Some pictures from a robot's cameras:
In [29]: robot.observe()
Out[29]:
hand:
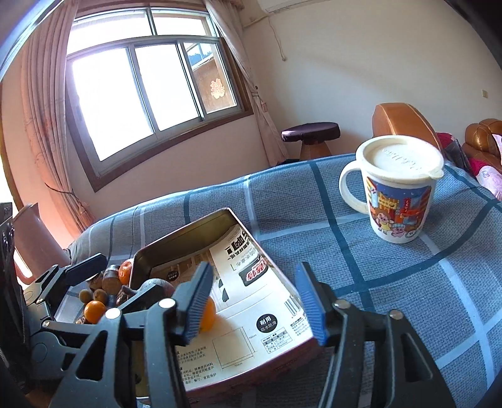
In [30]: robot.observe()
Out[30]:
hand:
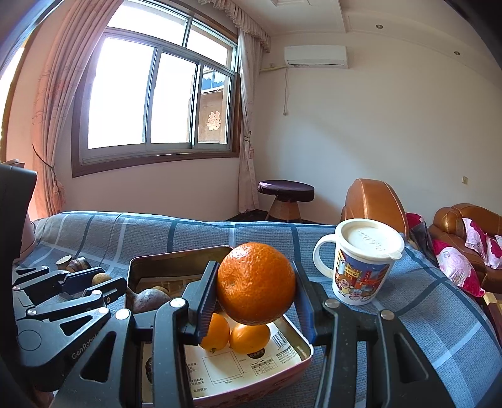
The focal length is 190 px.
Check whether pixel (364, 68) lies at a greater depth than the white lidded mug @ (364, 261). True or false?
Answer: True.
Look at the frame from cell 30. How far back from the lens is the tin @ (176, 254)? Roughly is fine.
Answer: 25 cm.
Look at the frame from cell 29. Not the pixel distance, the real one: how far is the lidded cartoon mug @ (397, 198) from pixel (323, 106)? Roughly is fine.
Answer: 225 cm.
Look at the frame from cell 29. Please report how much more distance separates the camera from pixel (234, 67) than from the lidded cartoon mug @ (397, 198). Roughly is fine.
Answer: 156 cm.
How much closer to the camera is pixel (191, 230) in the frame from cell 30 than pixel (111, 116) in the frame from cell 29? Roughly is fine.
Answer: 64 cm.
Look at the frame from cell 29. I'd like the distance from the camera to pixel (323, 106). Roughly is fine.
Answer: 187 cm.
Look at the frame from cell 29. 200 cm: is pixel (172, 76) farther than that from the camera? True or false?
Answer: False.
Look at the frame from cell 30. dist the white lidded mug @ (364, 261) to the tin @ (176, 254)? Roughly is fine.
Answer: 24 cm.
